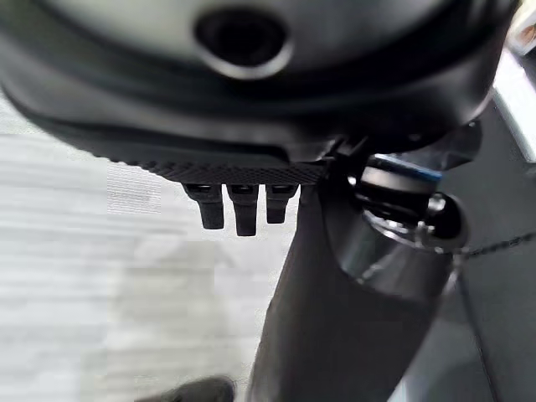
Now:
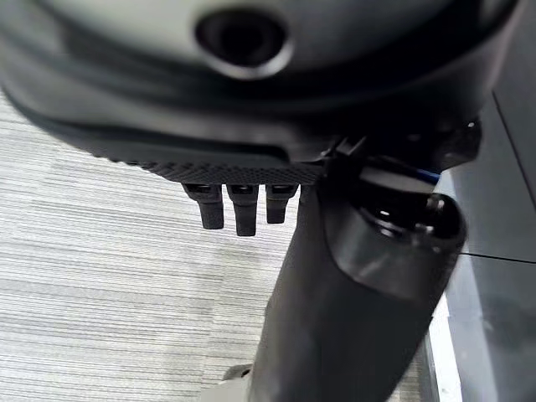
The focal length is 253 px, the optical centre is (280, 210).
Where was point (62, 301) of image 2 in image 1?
out of view
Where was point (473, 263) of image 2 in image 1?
hidden
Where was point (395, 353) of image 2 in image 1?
on the gripper
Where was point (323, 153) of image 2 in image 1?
on the gripper
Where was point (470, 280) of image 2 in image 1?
hidden
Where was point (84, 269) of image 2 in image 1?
out of view
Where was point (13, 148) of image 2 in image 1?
out of view
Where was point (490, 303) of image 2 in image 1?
hidden
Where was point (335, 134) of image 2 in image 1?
on the gripper
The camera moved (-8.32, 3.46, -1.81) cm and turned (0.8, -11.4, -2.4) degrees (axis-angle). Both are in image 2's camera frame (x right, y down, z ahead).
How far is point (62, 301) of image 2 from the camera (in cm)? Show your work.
Match in image 1: out of view, so can't triangulate
Depth ~ 54.4 cm
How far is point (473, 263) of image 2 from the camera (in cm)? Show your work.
Match in image 1: hidden, so can't triangulate
Depth ~ 55.0 cm
